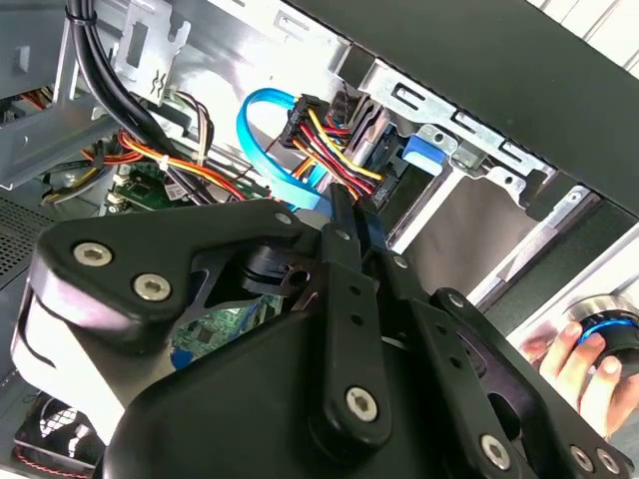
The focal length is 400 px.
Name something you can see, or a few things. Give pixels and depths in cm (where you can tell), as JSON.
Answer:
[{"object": "blue flat cable", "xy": [244, 126]}, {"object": "blue-ringed knob", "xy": [609, 330], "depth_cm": 35.8}]

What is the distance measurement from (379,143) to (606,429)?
0.409 metres

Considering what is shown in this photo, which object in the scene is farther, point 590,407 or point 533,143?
point 590,407

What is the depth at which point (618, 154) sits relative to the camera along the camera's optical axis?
5.47 inches

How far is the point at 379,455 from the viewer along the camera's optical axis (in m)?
0.066

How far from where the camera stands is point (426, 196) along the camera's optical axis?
0.582ft

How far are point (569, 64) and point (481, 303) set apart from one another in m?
0.105

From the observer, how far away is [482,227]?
24.0cm

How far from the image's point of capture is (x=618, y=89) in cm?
12.8

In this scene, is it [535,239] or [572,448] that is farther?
[535,239]

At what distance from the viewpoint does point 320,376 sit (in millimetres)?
69

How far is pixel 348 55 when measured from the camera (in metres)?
0.135

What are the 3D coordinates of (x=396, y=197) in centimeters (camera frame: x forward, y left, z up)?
(17.7, -3.5, 1.8)

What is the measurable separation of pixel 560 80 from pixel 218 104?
0.250 m

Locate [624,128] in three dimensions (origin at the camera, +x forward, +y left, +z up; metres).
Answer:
(0.134, -0.105, 0.037)

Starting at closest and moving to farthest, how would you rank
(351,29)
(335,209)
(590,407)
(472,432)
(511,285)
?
(472,432) < (351,29) < (335,209) < (511,285) < (590,407)

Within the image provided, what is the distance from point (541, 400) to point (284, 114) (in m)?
0.271

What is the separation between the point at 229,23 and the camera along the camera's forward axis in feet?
0.923
